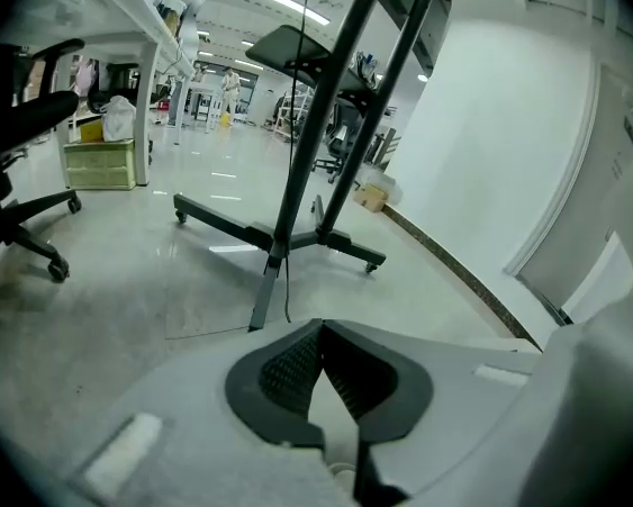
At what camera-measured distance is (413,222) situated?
1.383 metres

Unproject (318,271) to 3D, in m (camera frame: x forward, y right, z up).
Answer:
(0.624, 0.008, -0.067)

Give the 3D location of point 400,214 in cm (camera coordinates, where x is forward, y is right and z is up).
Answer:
(146.8, 79.5, 36.3)

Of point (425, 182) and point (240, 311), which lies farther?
point (425, 182)

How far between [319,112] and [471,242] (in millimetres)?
1379

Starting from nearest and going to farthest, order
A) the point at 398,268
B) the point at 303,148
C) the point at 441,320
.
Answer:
the point at 303,148
the point at 441,320
the point at 398,268

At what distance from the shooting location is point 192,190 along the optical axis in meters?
0.729

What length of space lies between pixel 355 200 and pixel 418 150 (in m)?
0.761

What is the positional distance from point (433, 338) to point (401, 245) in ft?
2.347

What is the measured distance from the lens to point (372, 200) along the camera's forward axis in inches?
58.03

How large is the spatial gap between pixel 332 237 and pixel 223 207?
0.529m

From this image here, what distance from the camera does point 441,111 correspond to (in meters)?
0.966

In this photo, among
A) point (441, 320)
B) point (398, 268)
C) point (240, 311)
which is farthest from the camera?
point (398, 268)

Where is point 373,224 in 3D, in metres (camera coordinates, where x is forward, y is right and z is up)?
(1.247, 0.440, 0.221)

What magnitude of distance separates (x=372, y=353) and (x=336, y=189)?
52.7 cm

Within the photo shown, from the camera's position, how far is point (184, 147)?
1.201 meters

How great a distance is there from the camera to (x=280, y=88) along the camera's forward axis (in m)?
3.469

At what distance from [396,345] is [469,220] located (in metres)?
1.477

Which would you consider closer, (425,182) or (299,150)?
(299,150)

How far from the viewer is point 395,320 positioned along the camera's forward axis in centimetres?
56.0

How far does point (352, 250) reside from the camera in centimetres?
63.9

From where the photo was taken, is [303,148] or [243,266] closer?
[303,148]

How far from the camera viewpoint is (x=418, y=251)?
45.80 inches
